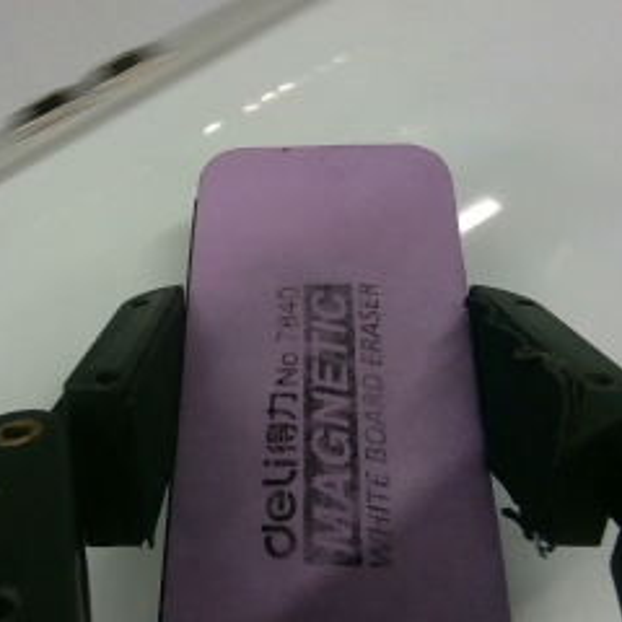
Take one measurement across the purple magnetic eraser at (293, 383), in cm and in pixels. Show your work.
True size ≈ 4.4 cm
Endpoints: (185, 383), (472, 383)
Apparent size = 472 − 185 = 287 px
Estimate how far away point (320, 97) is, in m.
0.159
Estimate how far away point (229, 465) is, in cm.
8.1
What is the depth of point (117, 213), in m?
0.151
